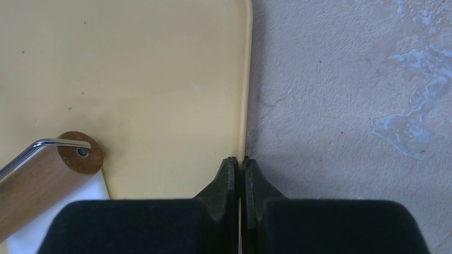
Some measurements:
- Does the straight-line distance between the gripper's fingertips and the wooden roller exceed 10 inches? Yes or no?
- no
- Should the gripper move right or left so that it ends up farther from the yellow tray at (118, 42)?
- right
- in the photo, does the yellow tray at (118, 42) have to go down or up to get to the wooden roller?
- down
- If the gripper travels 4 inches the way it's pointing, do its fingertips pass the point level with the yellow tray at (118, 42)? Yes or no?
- yes
